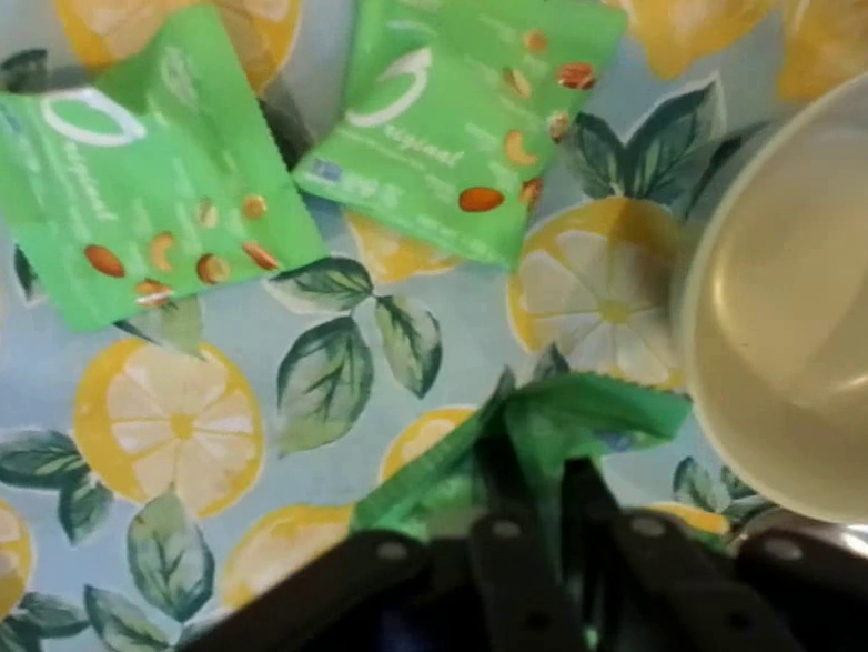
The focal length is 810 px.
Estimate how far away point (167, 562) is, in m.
0.342
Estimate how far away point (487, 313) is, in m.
0.306
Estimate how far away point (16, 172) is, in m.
0.266
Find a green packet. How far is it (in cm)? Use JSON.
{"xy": [149, 201], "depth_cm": 26.7}
